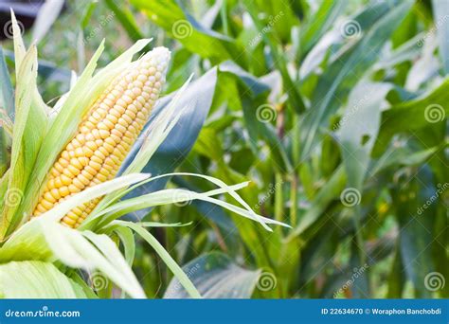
the corn cob @ column 105, row 135 vs the green leaf @ column 215, row 279 closest: The corn cob.
the spot at pixel column 301, row 269 vs the spot at pixel column 70, row 120 farther: The spot at pixel column 301, row 269.
the spot at pixel column 446, row 165 depth (from camera): 1295 mm.
the spot at pixel column 185, row 241 camera depth: 1336 mm.
range the corn cob @ column 105, row 135 to the green leaf @ column 215, row 279: 328 mm.
point-to-point distance the spot at pixel column 301, row 269–the spot at pixel column 446, row 165: 234 mm.
